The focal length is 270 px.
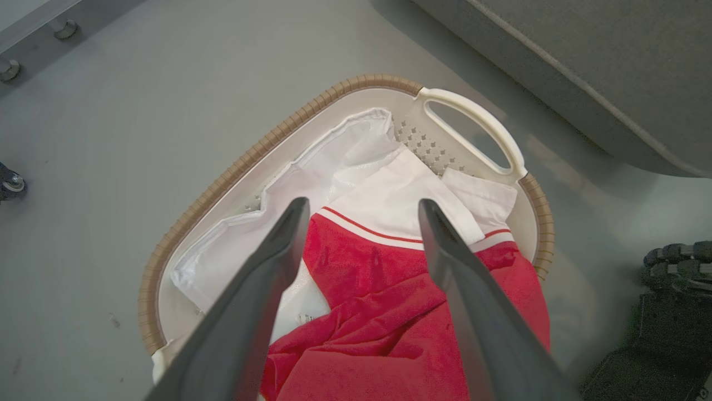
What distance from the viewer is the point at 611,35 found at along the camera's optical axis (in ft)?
0.809

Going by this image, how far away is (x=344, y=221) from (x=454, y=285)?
22.7 centimetres

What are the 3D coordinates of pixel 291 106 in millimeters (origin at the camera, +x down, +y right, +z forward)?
(-126, -96, 399)

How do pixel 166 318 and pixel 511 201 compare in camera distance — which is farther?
pixel 511 201

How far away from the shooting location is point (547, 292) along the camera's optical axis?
0.350m

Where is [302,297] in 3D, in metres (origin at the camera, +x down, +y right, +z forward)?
(0.112, -0.056, 0.283)

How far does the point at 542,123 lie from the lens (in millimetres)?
414

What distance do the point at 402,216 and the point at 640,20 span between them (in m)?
0.282

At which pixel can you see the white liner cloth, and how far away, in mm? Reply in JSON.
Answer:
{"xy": [356, 161], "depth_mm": 314}

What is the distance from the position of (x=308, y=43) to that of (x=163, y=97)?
0.235 m

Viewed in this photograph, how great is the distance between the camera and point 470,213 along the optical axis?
255mm

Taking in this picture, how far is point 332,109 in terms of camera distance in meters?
0.247

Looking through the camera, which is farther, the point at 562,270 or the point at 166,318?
the point at 562,270

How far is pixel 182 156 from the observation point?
0.368 metres

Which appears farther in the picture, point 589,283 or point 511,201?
point 589,283

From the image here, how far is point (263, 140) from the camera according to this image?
0.222 metres

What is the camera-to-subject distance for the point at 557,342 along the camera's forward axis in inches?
13.16

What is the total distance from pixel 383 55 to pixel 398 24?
73 millimetres
